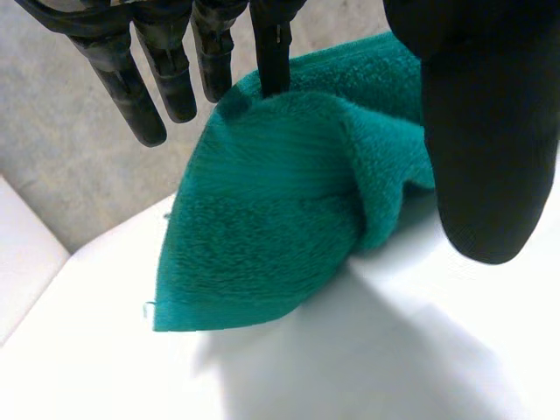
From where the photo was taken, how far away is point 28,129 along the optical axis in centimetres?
56.3

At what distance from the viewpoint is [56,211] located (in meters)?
0.611

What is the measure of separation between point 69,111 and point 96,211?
177 millimetres

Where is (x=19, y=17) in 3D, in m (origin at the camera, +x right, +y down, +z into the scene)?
(-0.395, -0.297, 0.517)

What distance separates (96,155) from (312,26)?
0.452 meters

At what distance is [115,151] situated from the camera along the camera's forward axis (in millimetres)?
606

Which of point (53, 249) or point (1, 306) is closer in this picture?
point (1, 306)

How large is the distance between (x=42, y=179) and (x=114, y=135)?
0.477ft

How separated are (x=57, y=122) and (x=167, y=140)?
17.8cm

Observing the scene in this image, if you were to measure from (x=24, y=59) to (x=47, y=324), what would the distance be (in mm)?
421

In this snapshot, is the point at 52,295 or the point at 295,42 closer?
the point at 52,295

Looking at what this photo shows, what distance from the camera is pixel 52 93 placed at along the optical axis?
1.826ft

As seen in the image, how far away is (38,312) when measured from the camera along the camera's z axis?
432mm

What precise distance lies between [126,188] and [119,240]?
0.411ft

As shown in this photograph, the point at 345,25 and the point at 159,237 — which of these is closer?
the point at 159,237

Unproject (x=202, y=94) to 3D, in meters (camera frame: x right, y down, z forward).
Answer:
(-0.139, -0.210, 0.610)

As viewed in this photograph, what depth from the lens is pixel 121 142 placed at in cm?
60.3

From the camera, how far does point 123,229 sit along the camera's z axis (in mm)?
589

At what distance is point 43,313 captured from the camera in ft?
1.378

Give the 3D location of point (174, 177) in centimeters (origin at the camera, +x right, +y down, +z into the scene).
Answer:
(-19.9, -6.7, 64.2)

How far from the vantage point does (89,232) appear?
633mm
